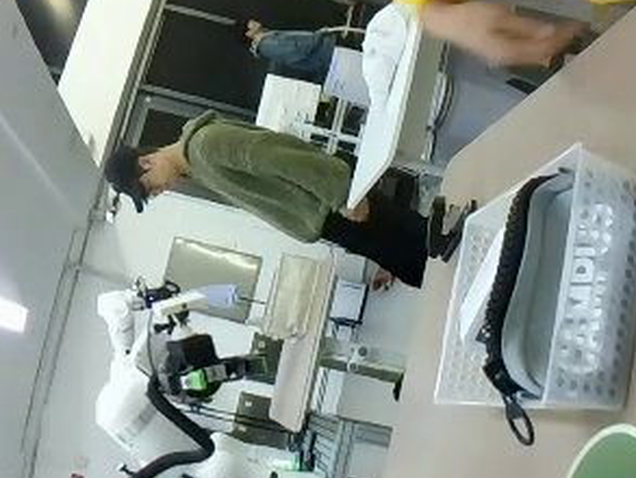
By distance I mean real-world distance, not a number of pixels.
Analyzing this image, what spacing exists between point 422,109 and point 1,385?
11.825 ft

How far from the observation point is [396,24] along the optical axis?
213.6 centimetres

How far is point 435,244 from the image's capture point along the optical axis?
1270mm

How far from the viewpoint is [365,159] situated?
7.268ft

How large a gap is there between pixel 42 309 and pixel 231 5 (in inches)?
109.79

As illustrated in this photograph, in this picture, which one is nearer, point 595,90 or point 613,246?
point 613,246

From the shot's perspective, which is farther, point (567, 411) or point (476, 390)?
point (476, 390)

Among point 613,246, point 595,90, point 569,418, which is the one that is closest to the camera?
point 613,246

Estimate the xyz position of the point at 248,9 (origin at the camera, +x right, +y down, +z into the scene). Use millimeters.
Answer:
(-562, -1831, 6089)

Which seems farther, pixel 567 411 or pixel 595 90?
pixel 595 90

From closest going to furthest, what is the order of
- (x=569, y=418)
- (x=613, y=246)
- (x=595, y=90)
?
1. (x=613, y=246)
2. (x=569, y=418)
3. (x=595, y=90)

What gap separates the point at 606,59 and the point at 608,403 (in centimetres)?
37.0

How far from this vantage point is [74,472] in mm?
5153

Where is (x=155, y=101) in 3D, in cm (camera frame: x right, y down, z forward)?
(-128.3, -108.7, 603.5)

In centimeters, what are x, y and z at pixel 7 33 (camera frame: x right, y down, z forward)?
(-153.1, -101.5, 358.3)

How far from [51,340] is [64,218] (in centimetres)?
84.9

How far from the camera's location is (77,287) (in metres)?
5.302

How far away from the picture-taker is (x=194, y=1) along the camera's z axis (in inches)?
239.48

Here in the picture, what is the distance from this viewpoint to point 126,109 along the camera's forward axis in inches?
233.15

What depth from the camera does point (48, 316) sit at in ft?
17.294

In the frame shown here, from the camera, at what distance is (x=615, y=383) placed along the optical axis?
55.9 cm

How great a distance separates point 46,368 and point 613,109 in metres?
5.101

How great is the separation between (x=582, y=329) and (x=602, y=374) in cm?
3.8
